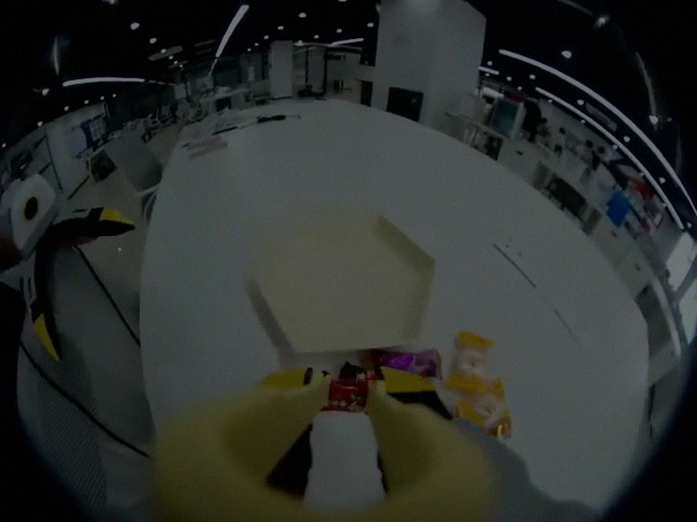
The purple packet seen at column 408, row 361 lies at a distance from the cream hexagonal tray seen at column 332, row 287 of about 12.2 cm.
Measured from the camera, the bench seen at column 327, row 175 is 47.1 cm away.
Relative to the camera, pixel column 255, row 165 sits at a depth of 50.2 cm.
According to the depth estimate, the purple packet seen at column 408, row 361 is 19.6 cm from the camera.
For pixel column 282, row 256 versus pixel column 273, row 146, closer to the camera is pixel column 282, row 256.
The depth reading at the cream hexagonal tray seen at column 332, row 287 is 26.9 cm.
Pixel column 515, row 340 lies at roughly 23.2 cm from the camera.
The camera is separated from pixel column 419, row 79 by 190.8 cm.
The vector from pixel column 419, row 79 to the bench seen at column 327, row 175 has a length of 264.6 cm.
